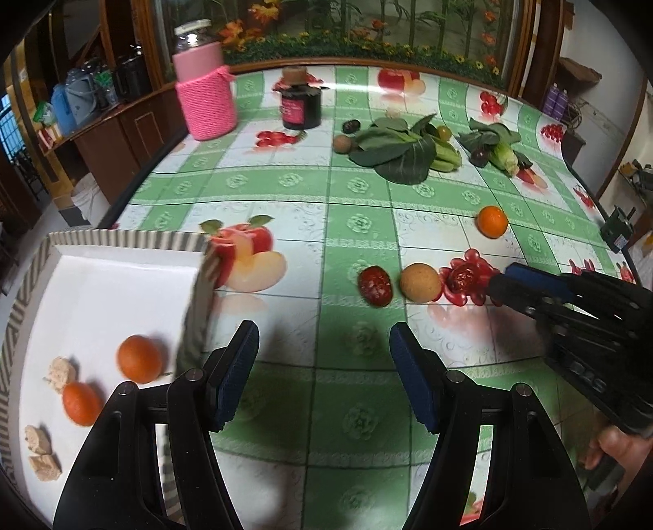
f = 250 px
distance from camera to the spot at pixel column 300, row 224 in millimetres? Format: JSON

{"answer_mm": 205}

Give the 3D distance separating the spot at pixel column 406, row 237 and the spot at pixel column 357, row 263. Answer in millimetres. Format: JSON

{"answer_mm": 50}

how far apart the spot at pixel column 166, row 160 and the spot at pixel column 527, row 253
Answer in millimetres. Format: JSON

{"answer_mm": 451}

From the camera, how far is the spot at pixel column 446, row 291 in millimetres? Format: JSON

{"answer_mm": 169}

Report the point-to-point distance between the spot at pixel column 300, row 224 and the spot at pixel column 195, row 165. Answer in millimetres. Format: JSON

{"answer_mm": 181}

